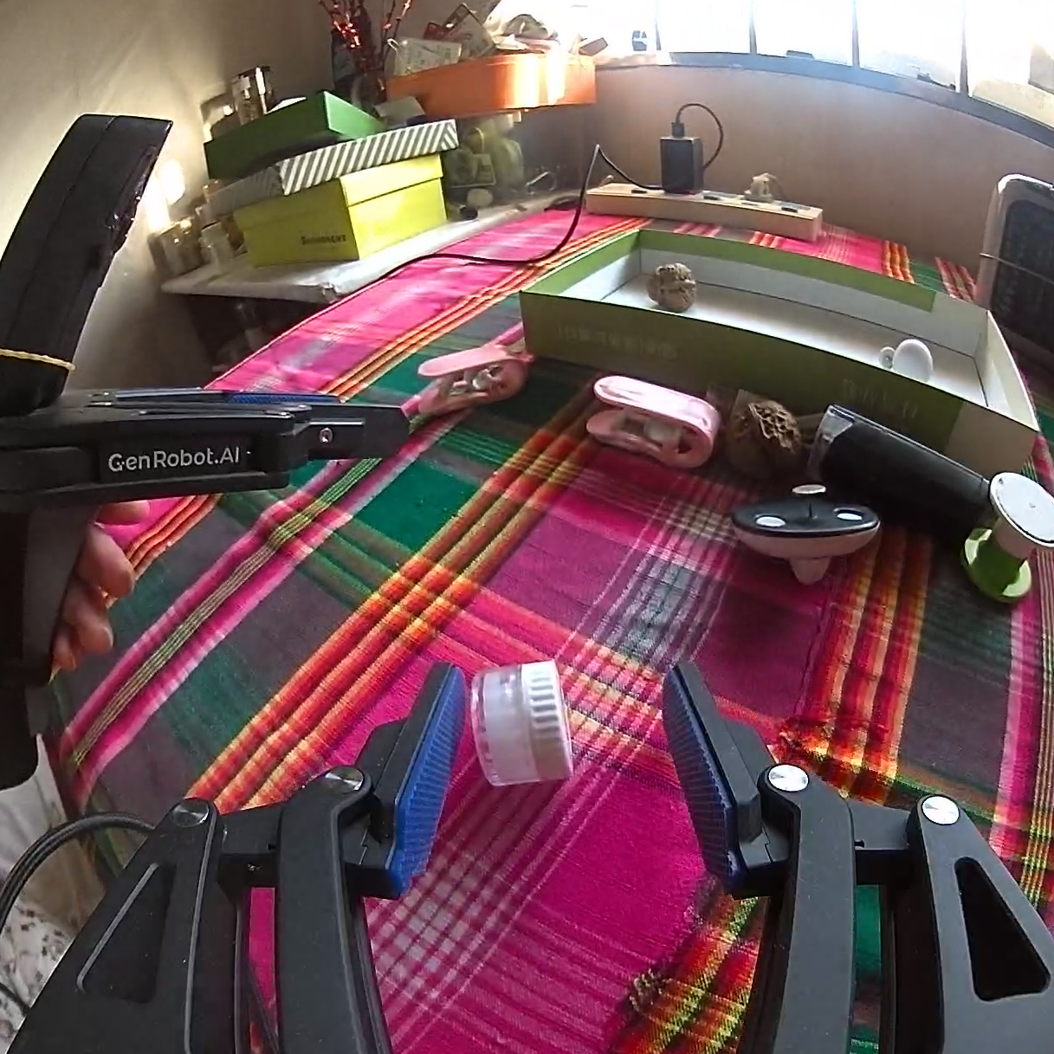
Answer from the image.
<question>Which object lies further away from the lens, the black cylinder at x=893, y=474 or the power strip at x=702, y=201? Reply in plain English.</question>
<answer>It would be the power strip.</answer>
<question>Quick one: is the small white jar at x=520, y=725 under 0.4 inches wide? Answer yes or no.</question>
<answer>No.</answer>
